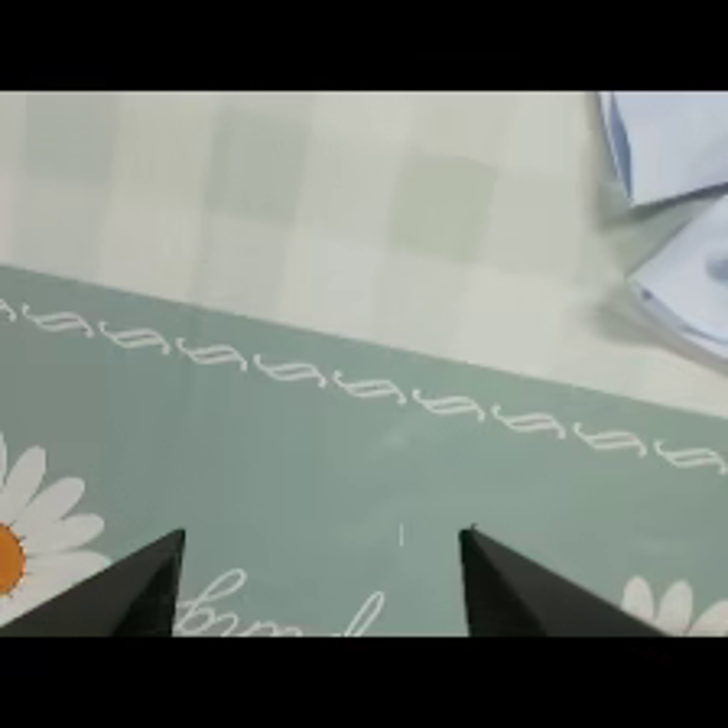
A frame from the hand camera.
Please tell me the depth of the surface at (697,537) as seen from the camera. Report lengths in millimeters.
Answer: 329 mm
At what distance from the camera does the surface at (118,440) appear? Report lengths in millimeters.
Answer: 344 mm
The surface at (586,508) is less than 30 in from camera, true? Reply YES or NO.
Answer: YES
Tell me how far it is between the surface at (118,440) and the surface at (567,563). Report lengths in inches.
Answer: 8.3 in
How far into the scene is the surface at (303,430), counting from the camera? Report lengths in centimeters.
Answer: 33.5 cm
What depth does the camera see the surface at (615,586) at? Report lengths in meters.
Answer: 0.335 m
